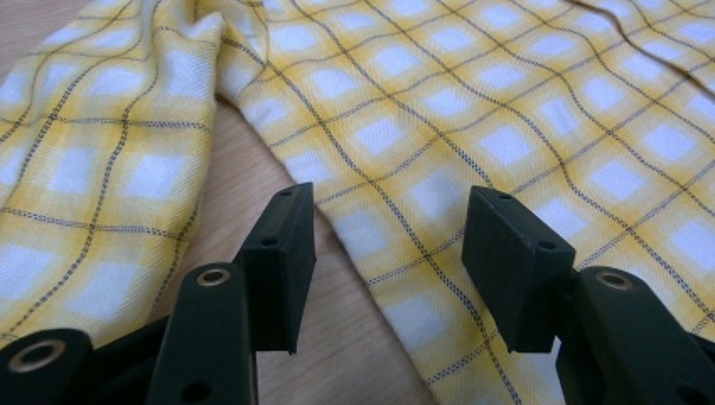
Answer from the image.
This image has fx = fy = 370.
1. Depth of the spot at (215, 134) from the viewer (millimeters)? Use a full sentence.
The spot at (215, 134) has a depth from the camera of 147 mm.
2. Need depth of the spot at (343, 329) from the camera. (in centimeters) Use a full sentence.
The camera is separated from the spot at (343, 329) by 11.8 cm.
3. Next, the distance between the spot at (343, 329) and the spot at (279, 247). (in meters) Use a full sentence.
In the real scene, the spot at (343, 329) and the spot at (279, 247) are separated by 0.057 m, point to point.
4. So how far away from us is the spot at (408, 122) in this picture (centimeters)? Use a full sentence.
The distance from the camera to the spot at (408, 122) is 14.5 cm.
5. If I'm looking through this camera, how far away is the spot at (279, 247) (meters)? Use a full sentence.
Relative to the camera, the spot at (279, 247) sits at a depth of 0.072 m.
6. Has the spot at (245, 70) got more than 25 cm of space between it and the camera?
No
